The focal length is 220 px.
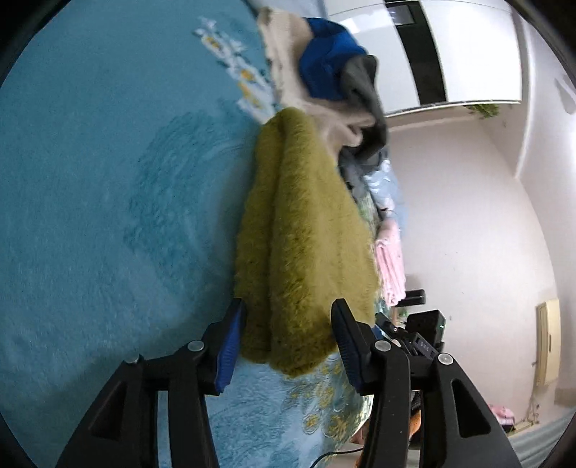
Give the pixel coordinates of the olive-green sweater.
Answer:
(302, 230)

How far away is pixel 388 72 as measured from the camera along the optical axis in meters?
1.12

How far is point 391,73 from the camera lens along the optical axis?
44.21 inches

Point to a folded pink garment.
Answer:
(390, 266)

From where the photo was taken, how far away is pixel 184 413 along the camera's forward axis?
0.04m

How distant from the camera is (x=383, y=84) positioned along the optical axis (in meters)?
1.24

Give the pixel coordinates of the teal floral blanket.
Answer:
[90,215]
